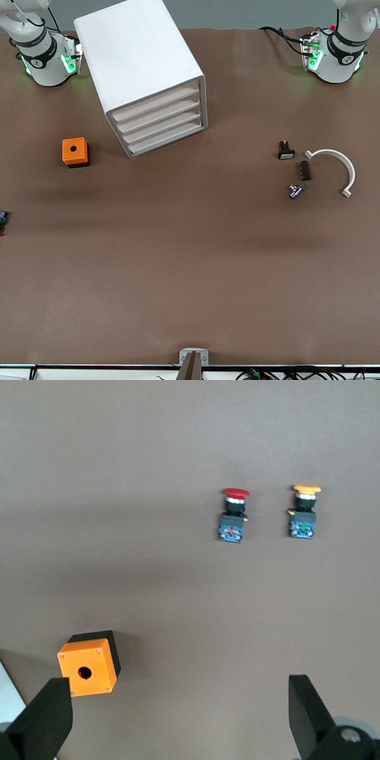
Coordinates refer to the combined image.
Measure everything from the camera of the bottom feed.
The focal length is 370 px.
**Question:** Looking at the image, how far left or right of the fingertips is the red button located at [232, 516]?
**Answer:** Right by 0.057 m.

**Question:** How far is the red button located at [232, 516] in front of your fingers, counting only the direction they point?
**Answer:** 0.390 m.

